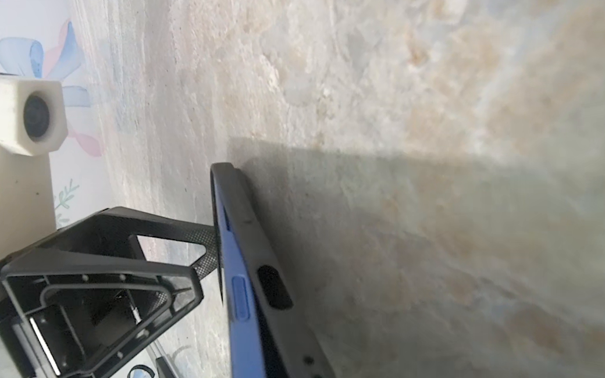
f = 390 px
From the lens, the point at (357, 267) is about 126 mm away.
Between the point at (357, 267) and the point at (21, 50), the distance is 643 mm.
The range from the camera to the point at (590, 303) is 75 mm.
Of the point at (519, 185) and the point at (21, 50), the one nearer the lens is the point at (519, 185).
From the lens, the point at (538, 349) is about 83 mm away.
